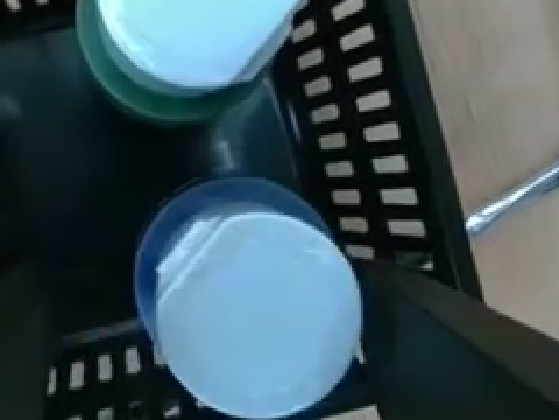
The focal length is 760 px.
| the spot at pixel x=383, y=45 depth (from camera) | 15 cm. |
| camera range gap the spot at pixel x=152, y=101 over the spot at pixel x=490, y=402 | 3 cm. |
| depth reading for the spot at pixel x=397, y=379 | 10 cm. |
